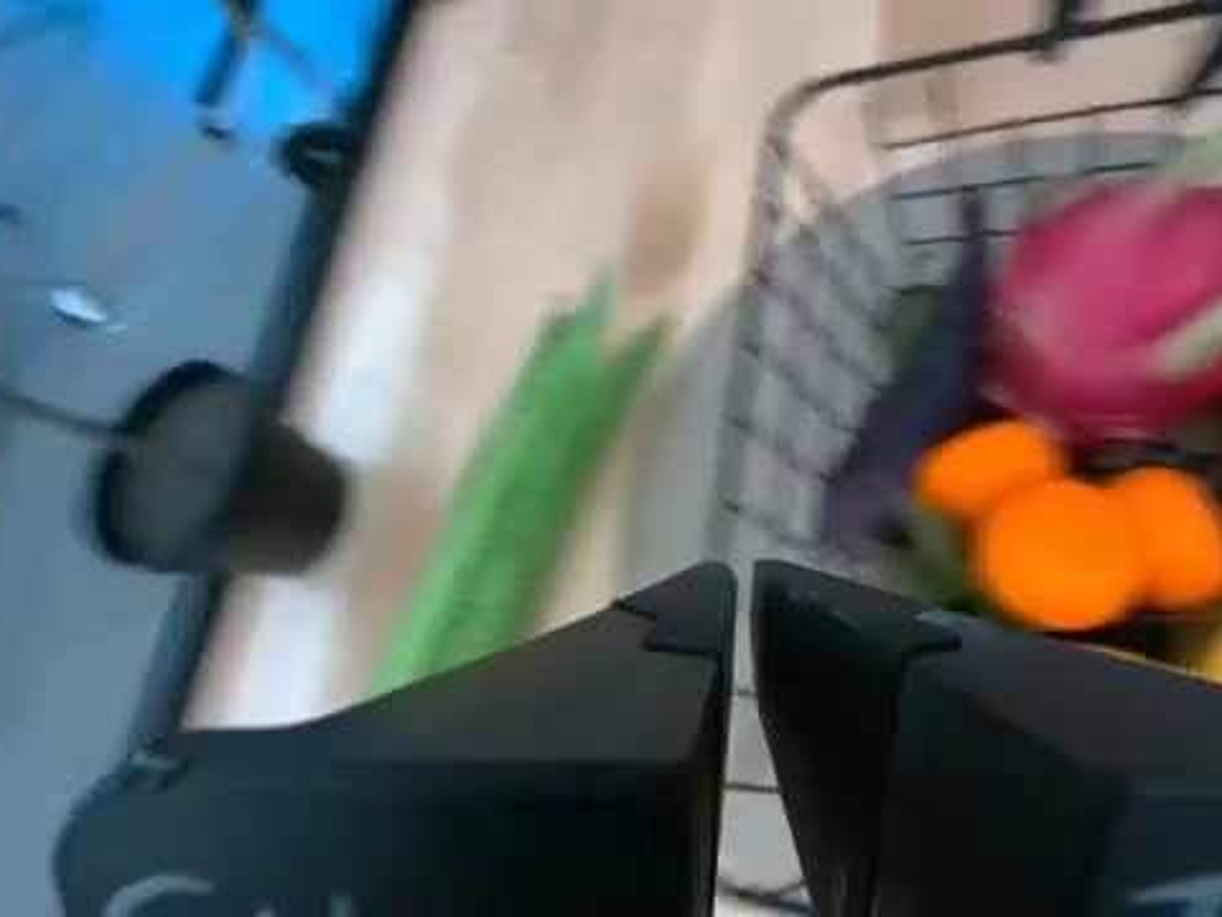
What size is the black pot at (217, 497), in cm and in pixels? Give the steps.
Real size ≈ 12.0 cm
Edges: (220, 368), (220, 571)
Size in pixels = 571 - 368 = 203 px
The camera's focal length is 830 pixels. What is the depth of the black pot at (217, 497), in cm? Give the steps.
Depth = focal length × real size / size in pixels = 830 × 12.0 / 203 = 49.1 cm
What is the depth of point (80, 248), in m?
2.389
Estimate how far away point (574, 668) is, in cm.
6.0
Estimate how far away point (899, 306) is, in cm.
39.1
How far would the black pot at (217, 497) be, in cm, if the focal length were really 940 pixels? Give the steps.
Depth = focal length × real size / size in pixels = 940 × 12.0 / 203 = 55.6 cm
